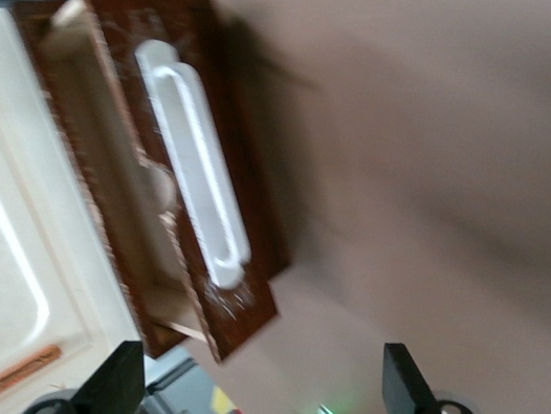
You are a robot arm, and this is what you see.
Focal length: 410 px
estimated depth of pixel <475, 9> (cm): 27.9
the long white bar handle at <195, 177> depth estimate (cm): 34.2
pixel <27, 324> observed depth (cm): 36.0
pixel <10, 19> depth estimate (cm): 34.0
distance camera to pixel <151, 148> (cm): 32.2
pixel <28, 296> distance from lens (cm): 36.0
